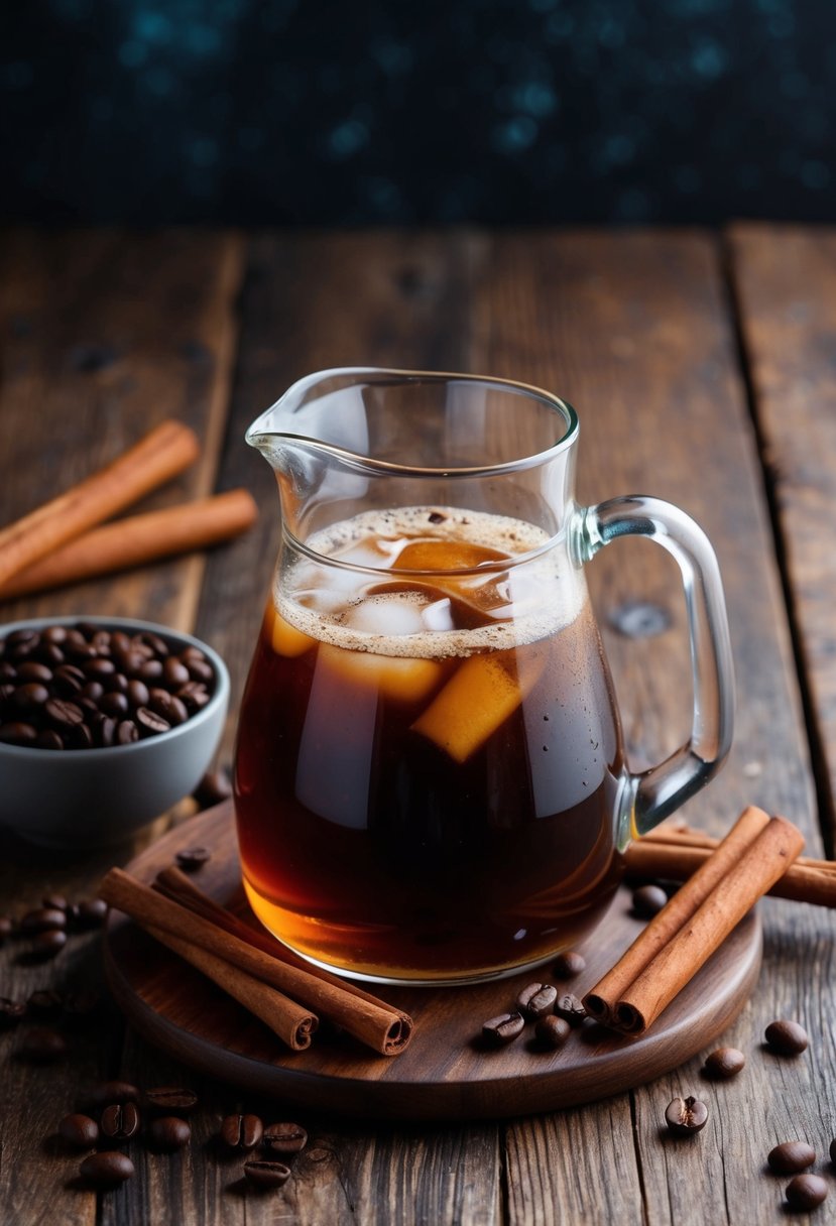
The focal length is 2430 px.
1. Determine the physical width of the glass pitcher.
The span of the glass pitcher from edge to edge is 135 millimetres.
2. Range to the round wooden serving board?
The round wooden serving board sits 680 millimetres from the camera.
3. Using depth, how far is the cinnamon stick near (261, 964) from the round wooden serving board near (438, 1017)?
The Euclidean distance from the cinnamon stick near (261, 964) to the round wooden serving board near (438, 1017) measures 52 millimetres.
